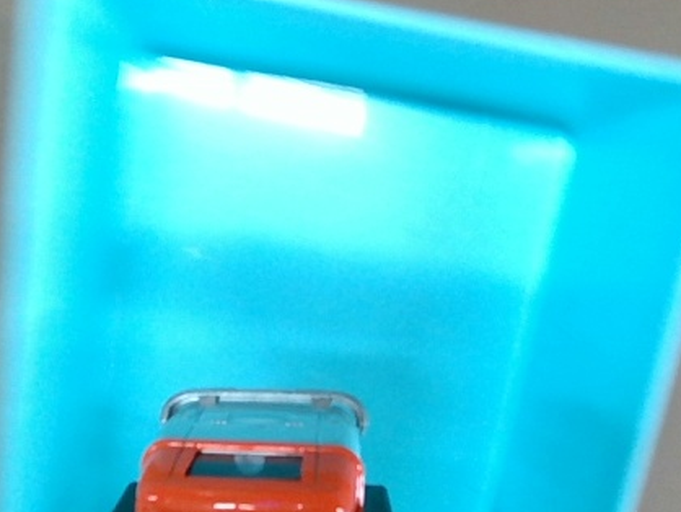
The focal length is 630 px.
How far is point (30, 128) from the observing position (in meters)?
0.297

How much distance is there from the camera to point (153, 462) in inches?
5.07

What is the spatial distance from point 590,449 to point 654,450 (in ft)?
0.418

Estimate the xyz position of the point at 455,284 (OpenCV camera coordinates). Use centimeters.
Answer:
(5.9, 1.5, 32.9)

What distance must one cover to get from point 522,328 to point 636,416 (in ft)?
0.342

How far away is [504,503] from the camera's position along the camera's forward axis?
0.319 meters

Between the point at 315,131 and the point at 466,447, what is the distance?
0.604 feet

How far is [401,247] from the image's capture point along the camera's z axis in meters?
0.323

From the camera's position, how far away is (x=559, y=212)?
12.89 inches

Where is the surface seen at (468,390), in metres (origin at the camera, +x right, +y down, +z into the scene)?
(0.067, 0.072, 0.336)

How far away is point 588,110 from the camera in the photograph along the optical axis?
0.879 feet

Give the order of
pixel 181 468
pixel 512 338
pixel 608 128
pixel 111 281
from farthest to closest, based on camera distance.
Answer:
pixel 512 338 > pixel 111 281 > pixel 608 128 > pixel 181 468

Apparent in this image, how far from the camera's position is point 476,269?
1.080ft

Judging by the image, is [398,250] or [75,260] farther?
[398,250]

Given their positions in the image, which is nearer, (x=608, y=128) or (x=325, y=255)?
(x=608, y=128)

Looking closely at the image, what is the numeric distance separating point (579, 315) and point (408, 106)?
0.414 ft

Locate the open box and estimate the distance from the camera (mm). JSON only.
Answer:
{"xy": [624, 388], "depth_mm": 241}

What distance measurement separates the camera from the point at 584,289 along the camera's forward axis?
287 mm
